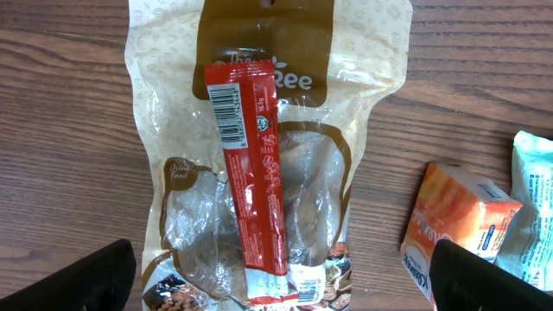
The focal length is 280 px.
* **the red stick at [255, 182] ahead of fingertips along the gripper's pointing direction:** 2.3 inches
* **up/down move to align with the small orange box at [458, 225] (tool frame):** 1.0 inches down
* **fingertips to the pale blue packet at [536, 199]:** 6.3 inches
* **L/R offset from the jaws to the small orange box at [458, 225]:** 3.7 inches to the right
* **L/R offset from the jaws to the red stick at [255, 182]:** 0.4 inches to the left
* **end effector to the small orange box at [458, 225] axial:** 1.7 inches
